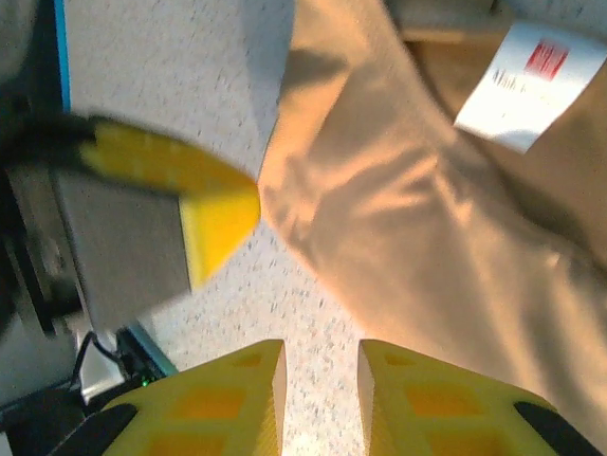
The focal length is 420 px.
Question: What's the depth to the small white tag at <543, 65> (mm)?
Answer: 110 mm

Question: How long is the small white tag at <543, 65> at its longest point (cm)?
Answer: 4 cm

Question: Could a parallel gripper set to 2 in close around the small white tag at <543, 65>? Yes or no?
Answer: yes

